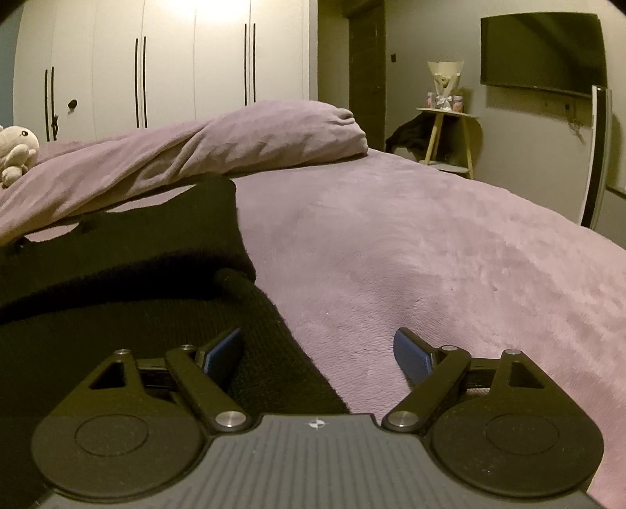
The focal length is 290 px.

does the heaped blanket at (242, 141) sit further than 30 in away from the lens No
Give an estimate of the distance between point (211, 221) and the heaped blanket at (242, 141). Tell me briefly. approx 14.4 in
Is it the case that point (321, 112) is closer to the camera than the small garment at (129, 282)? No
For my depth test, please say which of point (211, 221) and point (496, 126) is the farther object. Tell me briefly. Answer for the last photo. That would be point (496, 126).
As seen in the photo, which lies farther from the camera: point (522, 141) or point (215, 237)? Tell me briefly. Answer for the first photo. It would be point (522, 141).
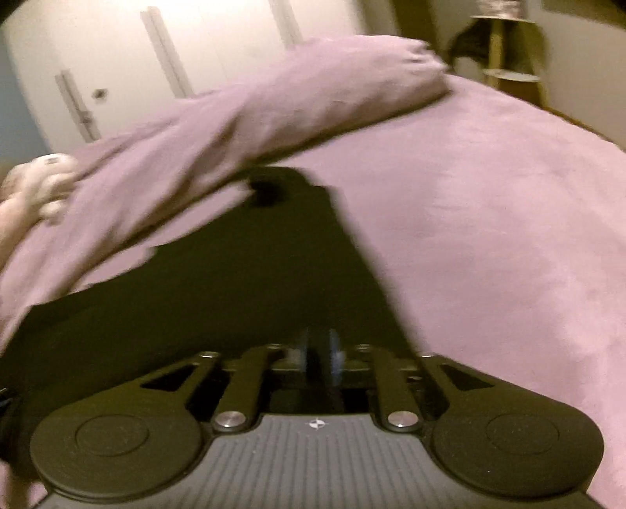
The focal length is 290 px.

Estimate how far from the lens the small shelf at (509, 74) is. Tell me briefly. Looks like 49.5 in.
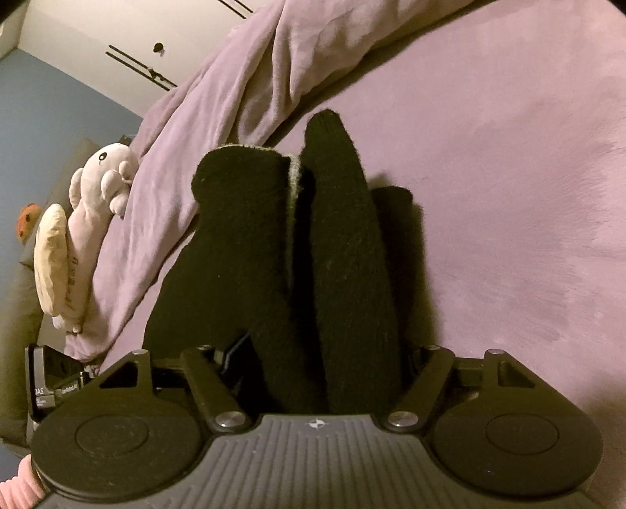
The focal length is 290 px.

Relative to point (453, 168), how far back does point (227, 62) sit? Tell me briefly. About 7.9 in further away.
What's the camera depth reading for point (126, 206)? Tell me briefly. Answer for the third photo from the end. Looks like 17.5 in.
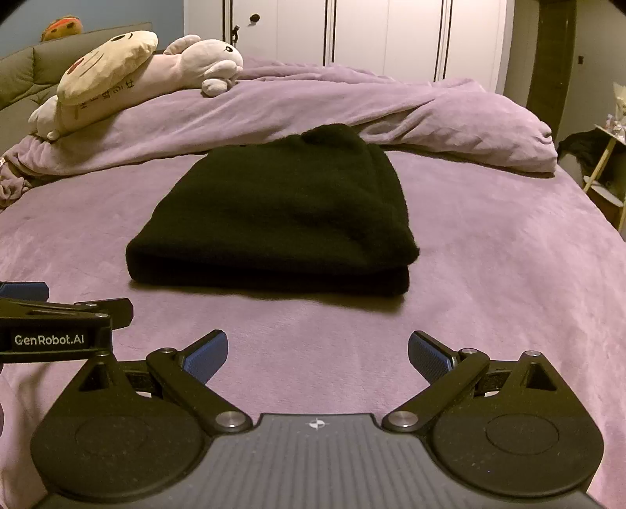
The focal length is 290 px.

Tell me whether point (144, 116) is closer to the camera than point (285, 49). Yes
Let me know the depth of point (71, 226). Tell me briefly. That's 14.1 in.
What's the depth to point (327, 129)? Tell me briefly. It's roughly 15.2 in from the lens.
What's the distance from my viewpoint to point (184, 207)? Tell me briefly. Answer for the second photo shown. 18.4 in, roughly.
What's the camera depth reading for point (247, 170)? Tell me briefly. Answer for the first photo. Roughly 21.9 in.
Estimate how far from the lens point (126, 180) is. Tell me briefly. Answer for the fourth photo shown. I'd say 19.0 in.
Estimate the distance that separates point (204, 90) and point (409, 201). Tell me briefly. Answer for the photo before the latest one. My estimate is 15.3 in.
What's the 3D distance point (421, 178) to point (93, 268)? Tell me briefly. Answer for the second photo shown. I'd say 22.7 in.
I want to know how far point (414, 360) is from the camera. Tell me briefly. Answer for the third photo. That's 3.4 in.
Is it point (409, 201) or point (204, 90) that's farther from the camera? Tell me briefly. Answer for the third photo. Point (204, 90) lies farther out.
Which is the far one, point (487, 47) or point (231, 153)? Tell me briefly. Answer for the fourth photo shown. point (487, 47)
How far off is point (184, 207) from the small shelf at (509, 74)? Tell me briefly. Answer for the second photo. ~79.8 in
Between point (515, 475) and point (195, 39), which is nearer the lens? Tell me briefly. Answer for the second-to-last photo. It's point (515, 475).
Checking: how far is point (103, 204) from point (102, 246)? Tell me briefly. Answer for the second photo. Straight line: 3.3 in.
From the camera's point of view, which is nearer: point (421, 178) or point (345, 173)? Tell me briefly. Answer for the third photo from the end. That would be point (421, 178).
